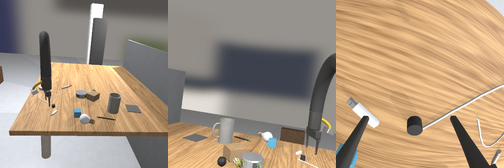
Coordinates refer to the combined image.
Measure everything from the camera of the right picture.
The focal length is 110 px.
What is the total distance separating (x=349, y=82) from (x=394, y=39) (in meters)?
0.08

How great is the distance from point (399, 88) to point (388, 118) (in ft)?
0.16

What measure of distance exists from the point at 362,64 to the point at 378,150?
0.528ft

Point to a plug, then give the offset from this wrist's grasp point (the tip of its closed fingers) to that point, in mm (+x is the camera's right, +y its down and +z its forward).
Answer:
(363, 112), offset (-63, 5, 29)

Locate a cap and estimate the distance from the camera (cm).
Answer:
(414, 125), 13.1 cm

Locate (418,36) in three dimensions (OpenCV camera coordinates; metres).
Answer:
(-0.001, -0.049, 0.110)

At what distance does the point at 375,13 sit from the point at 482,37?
0.408ft

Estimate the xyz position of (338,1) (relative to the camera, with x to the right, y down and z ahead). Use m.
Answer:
(-0.092, -0.099, 0.081)

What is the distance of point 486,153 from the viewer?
0.730 ft

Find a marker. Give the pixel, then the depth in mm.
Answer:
(496, 156), 222 mm

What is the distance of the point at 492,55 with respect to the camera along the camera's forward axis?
0.405 ft

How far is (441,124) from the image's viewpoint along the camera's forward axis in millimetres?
158

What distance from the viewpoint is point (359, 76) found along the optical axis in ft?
0.39

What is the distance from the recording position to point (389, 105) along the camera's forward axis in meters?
0.14

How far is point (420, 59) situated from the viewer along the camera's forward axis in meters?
0.12

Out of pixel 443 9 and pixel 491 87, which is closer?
pixel 443 9

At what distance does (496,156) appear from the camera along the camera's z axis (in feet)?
0.73

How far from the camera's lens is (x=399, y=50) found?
0.372ft
